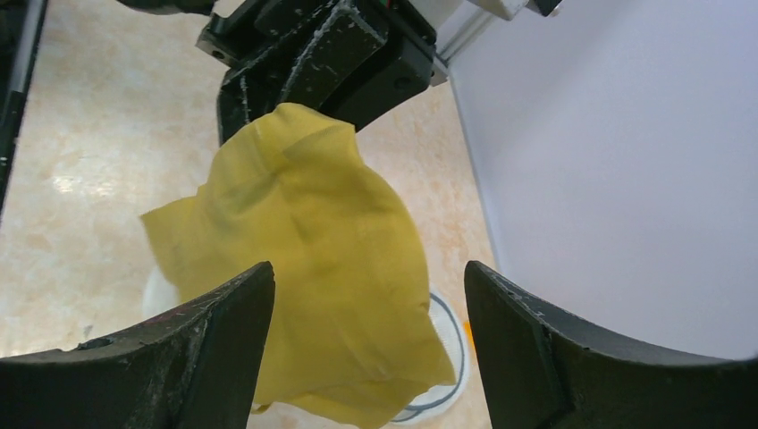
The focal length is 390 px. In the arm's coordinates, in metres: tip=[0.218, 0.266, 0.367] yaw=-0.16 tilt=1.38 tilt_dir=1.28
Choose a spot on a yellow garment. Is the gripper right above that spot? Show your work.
Yellow garment: pixel (293, 207)
Going straight down, the gripper lands at: (366, 271)
Offset right in the image ≈ -0.027 m
Offset up in the image ≈ 0.025 m
Image right, in the arm's axes = (cos(yaw), sin(yaw)) = (cos(-0.16), sin(-0.16)) = (0.987, -0.159)
Image up, in the arm's axes = (-sin(yaw), cos(yaw)) = (0.159, 0.987)
Move = offset right × image right + offset up × image up = -0.027 × (0.987, -0.159) + 0.025 × (0.159, 0.987) = (-0.023, 0.029) m
Target = tip + move = (0.218, 0.266) + (-0.023, 0.029) = (0.195, 0.295) m
Length of the move = √((-0.023)² + 0.029²) = 0.037 m
Lined up (within 0.02 m)? 0.037 ≥ 0.02, so no
